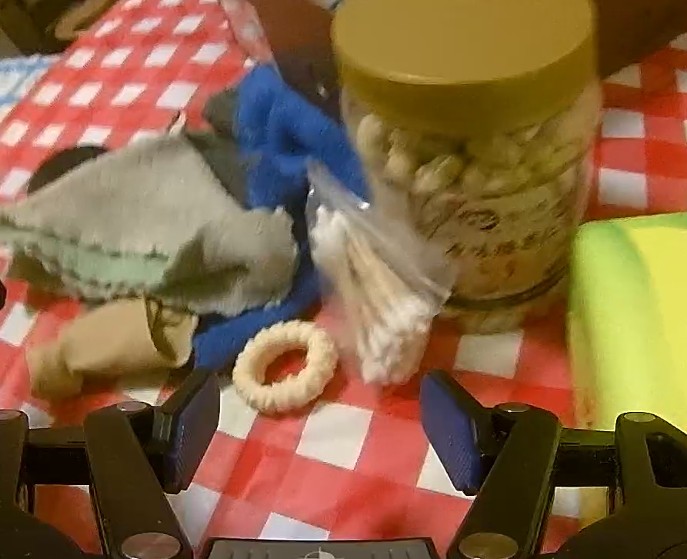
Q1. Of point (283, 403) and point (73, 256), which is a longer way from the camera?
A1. Point (73, 256).

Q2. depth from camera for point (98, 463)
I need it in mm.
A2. 74 millimetres.

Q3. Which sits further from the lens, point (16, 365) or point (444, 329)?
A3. Point (16, 365).

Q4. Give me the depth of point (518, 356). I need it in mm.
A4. 244 millimetres.

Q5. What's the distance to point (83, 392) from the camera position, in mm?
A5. 282 millimetres.

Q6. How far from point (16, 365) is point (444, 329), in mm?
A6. 245 millimetres.

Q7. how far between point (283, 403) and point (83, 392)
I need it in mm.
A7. 118 millimetres.

